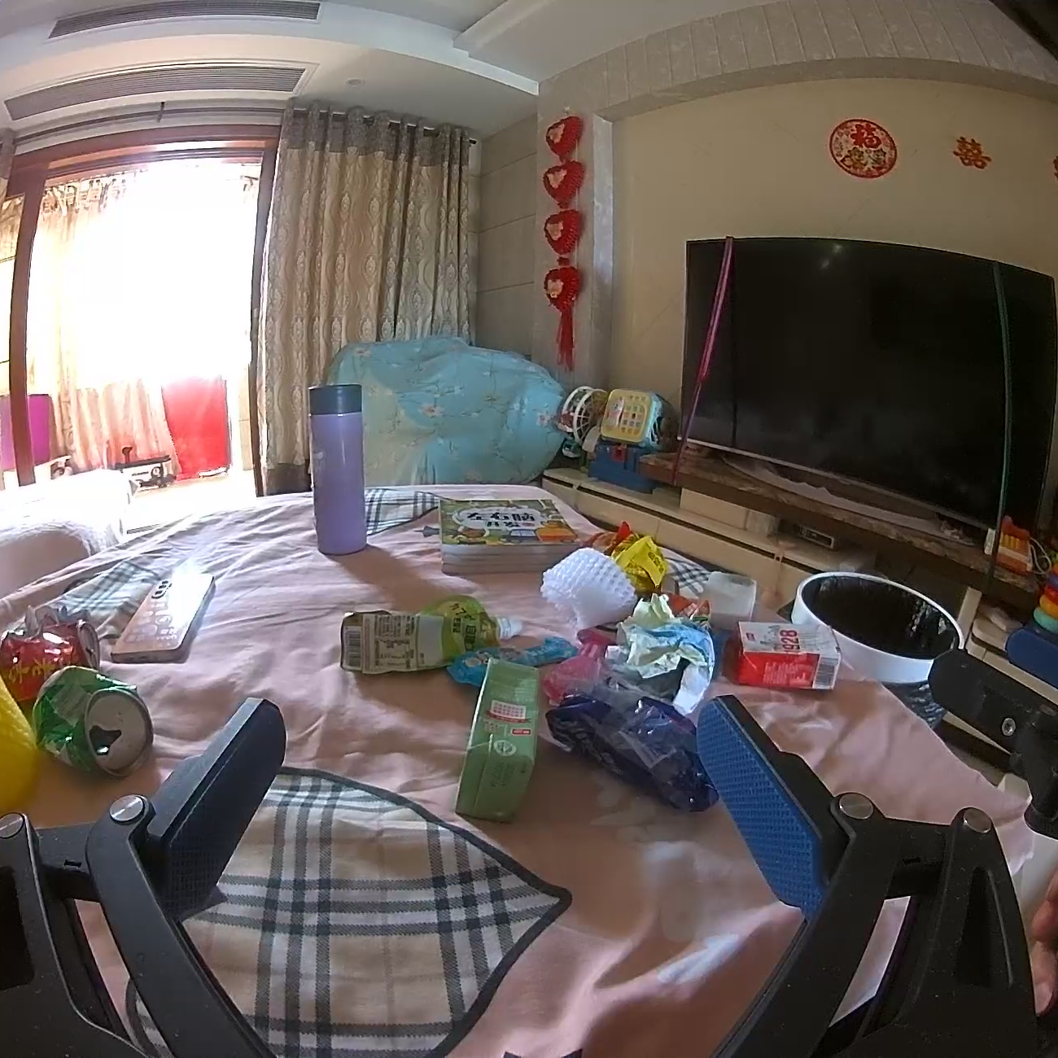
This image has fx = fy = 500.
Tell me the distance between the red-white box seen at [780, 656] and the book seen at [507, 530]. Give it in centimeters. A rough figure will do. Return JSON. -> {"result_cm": 34}
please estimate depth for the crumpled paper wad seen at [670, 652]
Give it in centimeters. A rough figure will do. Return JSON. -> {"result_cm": 30}
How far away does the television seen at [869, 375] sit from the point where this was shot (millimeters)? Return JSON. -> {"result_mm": 996}
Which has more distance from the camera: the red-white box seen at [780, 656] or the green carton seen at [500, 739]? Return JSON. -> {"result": "red-white box"}
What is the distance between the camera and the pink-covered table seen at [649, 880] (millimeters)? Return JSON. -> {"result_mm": 190}
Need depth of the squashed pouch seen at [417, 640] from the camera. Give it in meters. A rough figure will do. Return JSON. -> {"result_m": 0.37}
